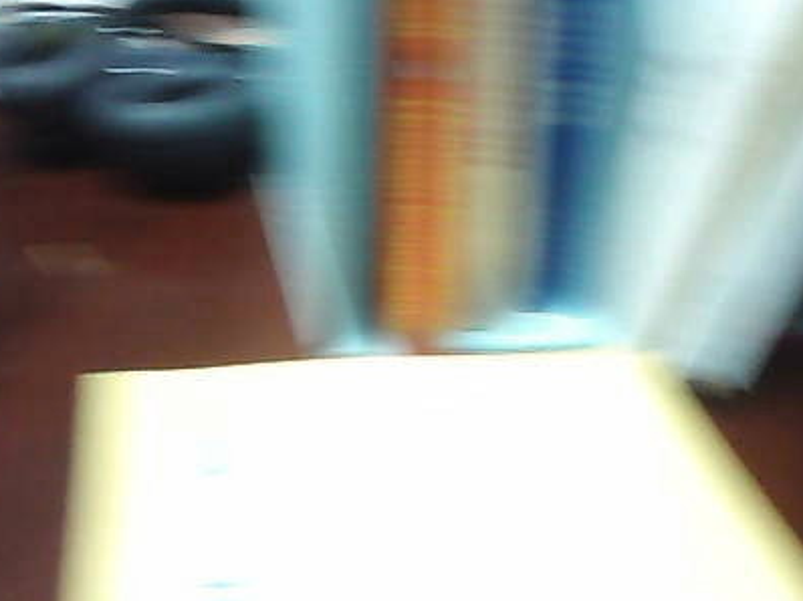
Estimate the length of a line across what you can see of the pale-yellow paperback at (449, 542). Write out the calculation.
True size ≈ 20.9 cm
Edge pixels: (61, 568), (782, 521)
Size in pixels = √((782 − 61)² + (568 − 521)²) = 723 px
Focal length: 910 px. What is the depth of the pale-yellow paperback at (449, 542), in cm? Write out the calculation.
Depth = focal length × true size / size in pixels = 910 × 20.9 / 723 = 26.3 cm
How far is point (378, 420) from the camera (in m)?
0.301
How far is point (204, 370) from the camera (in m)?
0.316
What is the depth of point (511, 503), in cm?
27.4
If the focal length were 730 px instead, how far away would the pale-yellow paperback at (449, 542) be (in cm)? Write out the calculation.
Depth = focal length × true size / size in pixels = 730 × 20.9 / 723 = 21.1 cm
